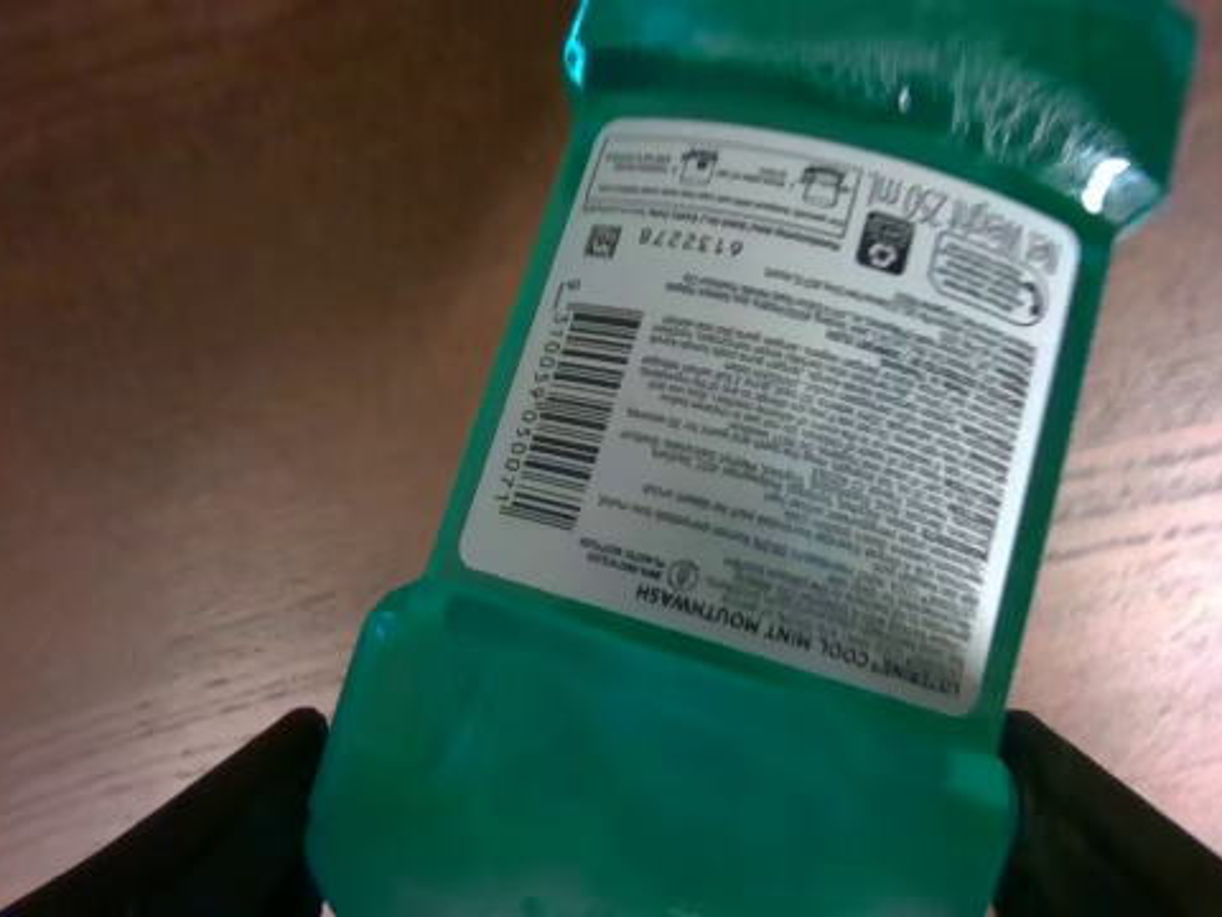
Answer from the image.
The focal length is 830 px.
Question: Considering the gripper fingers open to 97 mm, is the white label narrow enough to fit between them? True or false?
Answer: true

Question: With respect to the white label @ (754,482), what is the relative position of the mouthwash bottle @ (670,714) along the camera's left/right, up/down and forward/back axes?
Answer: 8 mm left, 20 mm down, 7 mm back

